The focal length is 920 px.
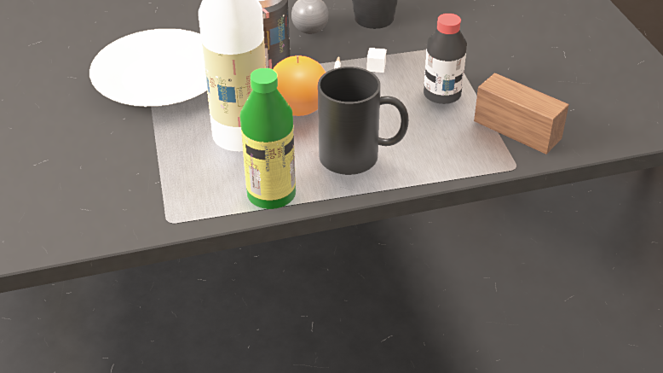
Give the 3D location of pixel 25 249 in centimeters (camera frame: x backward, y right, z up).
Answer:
(-107.0, -35.4, -7.3)

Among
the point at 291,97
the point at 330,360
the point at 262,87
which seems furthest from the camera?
the point at 330,360

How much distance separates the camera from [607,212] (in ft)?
6.848

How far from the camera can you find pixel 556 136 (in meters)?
1.194

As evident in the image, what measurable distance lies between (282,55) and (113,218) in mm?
350

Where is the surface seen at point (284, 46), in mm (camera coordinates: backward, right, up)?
(-1292, -66, 196)

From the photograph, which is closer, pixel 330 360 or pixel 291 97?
pixel 291 97

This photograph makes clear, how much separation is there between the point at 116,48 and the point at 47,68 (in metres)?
0.103

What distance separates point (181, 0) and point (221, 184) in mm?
457

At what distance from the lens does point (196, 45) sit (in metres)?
1.357

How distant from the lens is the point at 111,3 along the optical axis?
1.474 meters

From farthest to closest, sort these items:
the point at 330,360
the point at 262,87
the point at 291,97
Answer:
1. the point at 330,360
2. the point at 291,97
3. the point at 262,87

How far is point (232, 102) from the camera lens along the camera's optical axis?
114.6cm

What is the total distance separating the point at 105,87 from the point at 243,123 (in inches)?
12.58

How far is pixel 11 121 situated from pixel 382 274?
3.036 ft

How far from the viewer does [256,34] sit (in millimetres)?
1098

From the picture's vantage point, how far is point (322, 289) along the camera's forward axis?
191.8 cm

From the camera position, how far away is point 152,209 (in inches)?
44.07

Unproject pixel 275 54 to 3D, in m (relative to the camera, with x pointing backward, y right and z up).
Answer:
(-1.287, -0.078, 0.185)

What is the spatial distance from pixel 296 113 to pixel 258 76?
208 millimetres

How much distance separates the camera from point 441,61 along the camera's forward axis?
1.226 meters

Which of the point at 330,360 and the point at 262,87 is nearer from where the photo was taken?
the point at 262,87
